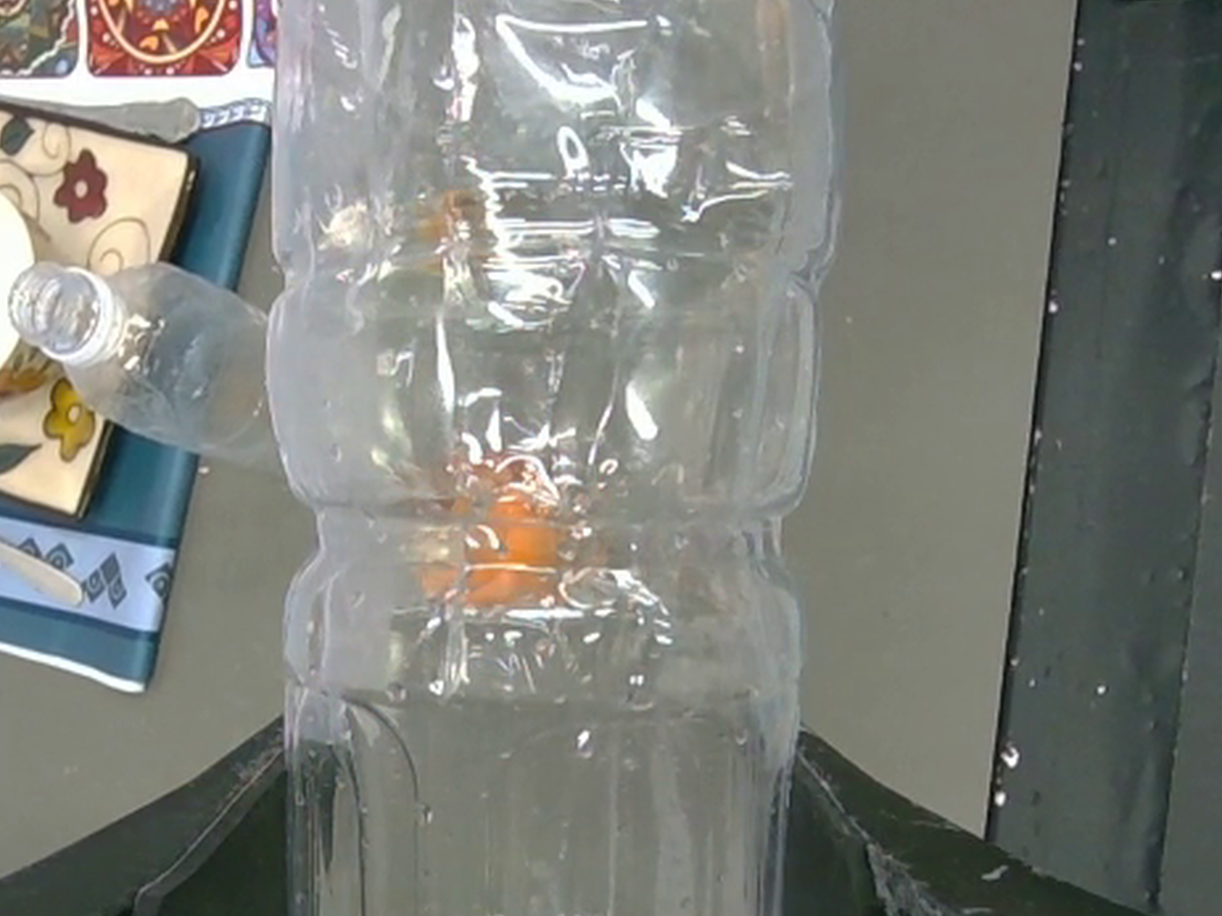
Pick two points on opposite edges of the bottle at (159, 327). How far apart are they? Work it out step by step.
Actual span ≈ 6.1 cm
Edges: (126, 429), (179, 271)
Span in the image = √((179 - 126)² + (429 - 271)²) = 167 px
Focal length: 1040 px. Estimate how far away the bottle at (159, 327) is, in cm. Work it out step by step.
Depth = focal length × actual span / span in the image = 1040 × 6.1 / 167 = 38.0 cm
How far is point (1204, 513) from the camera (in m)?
0.396
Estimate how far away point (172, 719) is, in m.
0.550
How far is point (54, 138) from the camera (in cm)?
58.1
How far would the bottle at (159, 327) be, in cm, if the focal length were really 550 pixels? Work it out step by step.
Depth = focal length × actual span / span in the image = 550 × 6.1 / 167 = 20.1 cm
